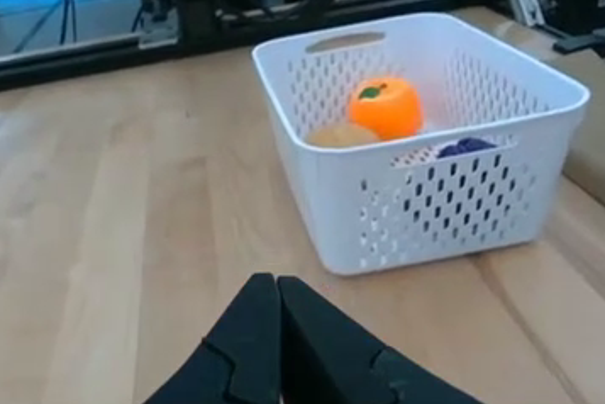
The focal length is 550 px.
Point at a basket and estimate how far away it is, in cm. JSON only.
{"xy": [402, 206], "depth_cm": 28.7}
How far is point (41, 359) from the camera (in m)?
0.303
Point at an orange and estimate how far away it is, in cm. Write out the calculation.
Location: (383, 104)
Opposite edges: (347, 114), (419, 103)
Size in pixels = sqrt((419 - 347)^2 + (114 - 103)^2) = 73 px
Physical size: about 5.3 cm
Distance from the camera = focal length * physical size / size in pixels = 550 * 5.3 / 73 = 39.9 cm
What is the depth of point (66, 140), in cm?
55.2
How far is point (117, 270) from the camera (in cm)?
35.9
